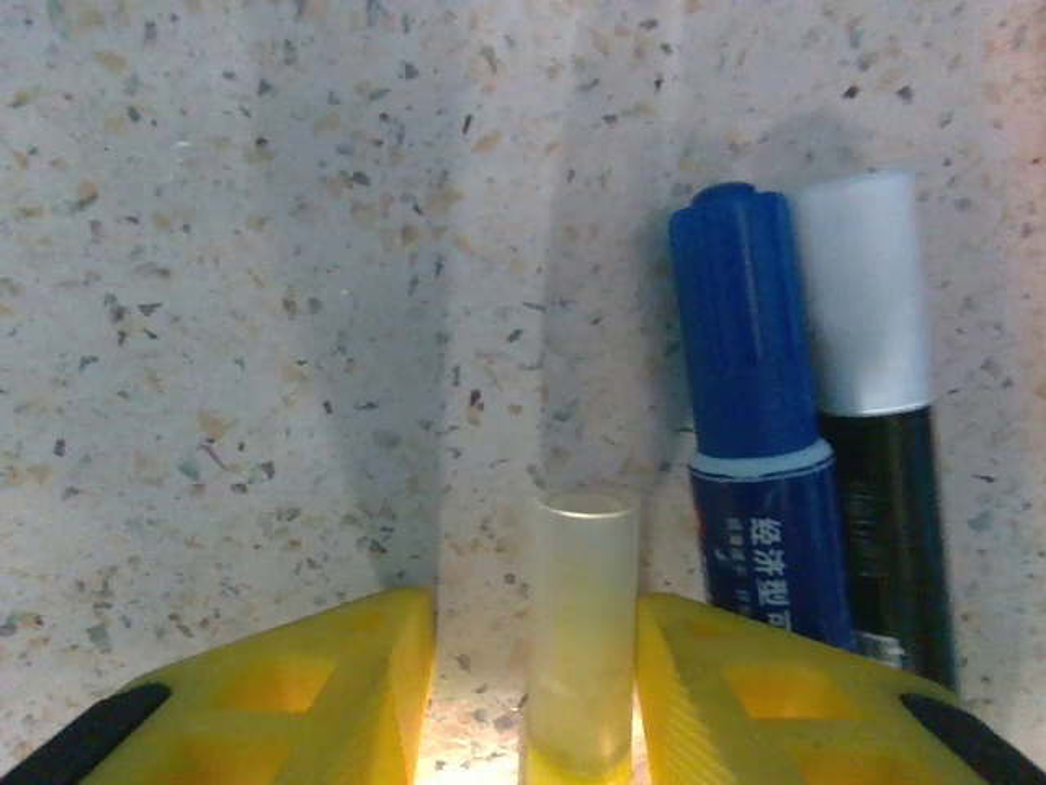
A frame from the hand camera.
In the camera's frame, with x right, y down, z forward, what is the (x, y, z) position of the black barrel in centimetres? (5.0, 1.8, 8.5)
